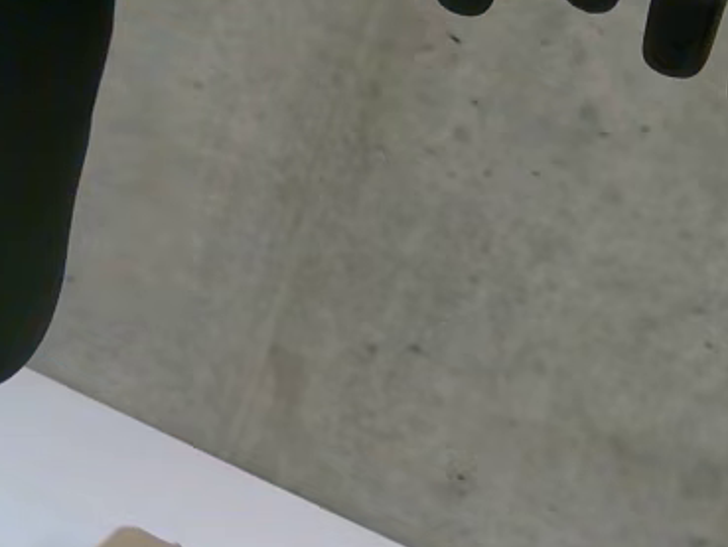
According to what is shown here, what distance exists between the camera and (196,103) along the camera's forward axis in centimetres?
72.4

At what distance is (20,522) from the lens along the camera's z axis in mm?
548

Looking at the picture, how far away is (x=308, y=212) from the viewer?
69.6 cm

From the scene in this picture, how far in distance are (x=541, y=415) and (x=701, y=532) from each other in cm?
15.8

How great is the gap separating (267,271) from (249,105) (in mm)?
149

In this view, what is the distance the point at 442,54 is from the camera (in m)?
0.649

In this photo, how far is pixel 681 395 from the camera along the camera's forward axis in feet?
1.974

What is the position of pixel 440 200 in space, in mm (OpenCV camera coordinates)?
(66, -62, 657)

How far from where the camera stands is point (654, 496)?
613mm

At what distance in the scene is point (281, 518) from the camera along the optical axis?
661 millimetres

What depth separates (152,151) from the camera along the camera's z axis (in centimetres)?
74.1

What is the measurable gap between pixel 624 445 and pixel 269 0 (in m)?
0.488

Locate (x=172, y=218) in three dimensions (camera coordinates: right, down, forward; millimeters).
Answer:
(-175, -51, 738)

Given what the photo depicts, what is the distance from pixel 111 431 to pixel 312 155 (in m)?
0.307

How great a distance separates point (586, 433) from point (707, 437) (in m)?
0.095

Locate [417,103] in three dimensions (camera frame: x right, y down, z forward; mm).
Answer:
(46, -143, 658)

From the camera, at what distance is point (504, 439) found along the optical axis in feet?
2.132

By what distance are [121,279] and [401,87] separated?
1.058ft
